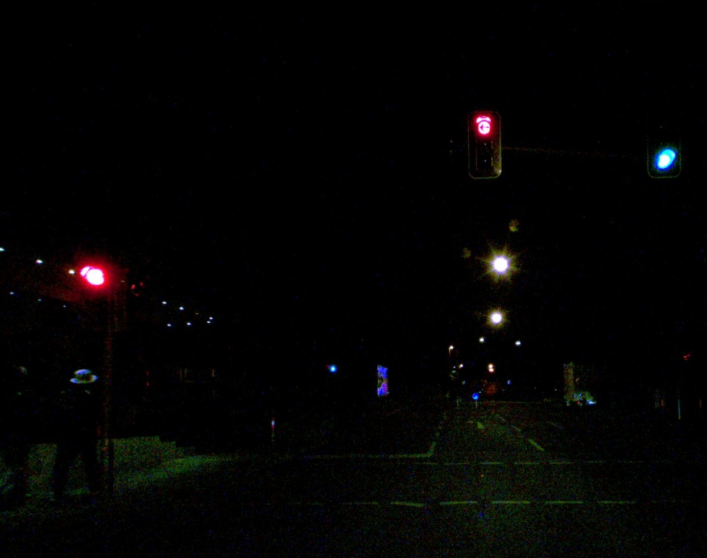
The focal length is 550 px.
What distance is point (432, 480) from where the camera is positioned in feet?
28.7

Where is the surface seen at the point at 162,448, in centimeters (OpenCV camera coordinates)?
(-390, 355, 1244)

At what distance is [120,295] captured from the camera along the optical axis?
8.75 m

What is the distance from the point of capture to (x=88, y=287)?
10054 millimetres

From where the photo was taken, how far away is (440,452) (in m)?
12.6

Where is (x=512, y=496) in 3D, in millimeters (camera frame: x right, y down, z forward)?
(2171, 2952, 7103)

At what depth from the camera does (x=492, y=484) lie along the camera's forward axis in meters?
8.04

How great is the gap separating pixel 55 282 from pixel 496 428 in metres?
14.6

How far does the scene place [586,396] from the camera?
93.9ft

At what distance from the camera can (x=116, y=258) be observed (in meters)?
10.6

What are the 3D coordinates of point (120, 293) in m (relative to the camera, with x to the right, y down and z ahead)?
(-3.11, 0.27, 8.75)

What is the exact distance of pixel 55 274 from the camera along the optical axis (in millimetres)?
9163

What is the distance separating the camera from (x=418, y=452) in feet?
41.8

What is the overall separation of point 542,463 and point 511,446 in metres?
3.55
